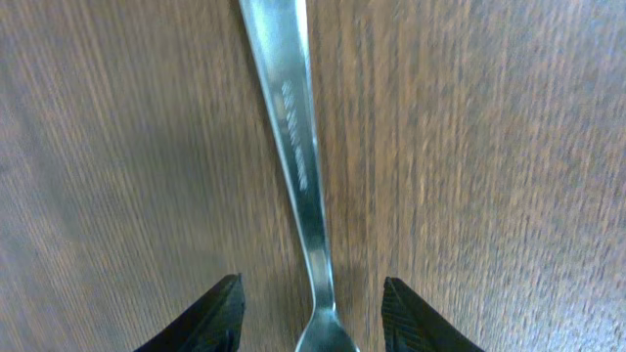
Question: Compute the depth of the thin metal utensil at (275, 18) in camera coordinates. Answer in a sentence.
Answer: The picture puts the thin metal utensil at (275, 18) at a depth of 8.6cm.

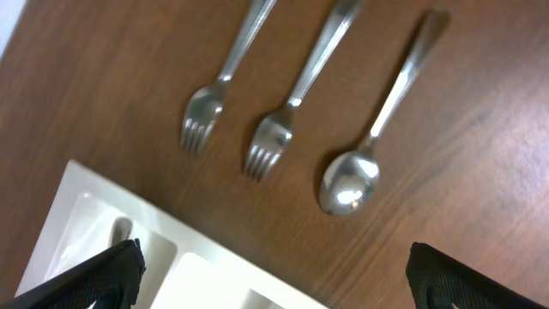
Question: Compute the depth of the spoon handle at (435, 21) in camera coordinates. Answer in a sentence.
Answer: The picture puts the spoon handle at (435, 21) at a depth of 22.1cm.

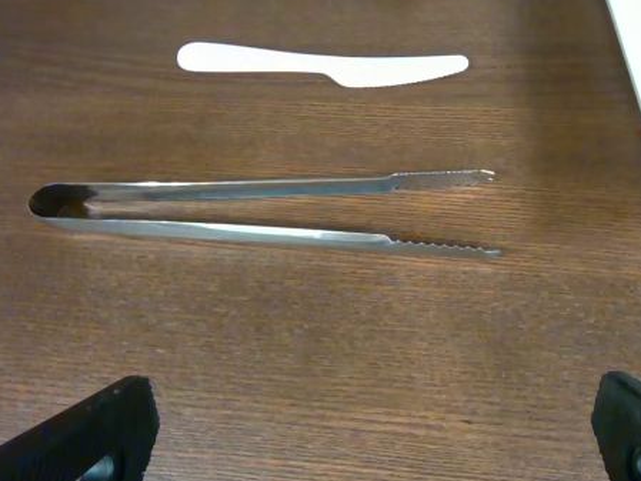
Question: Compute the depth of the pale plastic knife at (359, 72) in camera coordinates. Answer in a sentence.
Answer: The picture puts the pale plastic knife at (359, 72) at a depth of 26.7cm.

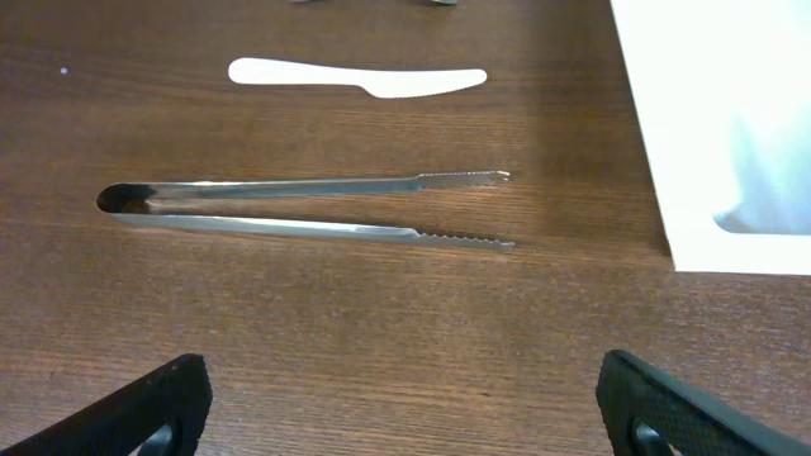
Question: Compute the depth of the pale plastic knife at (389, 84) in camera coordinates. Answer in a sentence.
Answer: The picture puts the pale plastic knife at (389, 84) at a depth of 26.7cm.

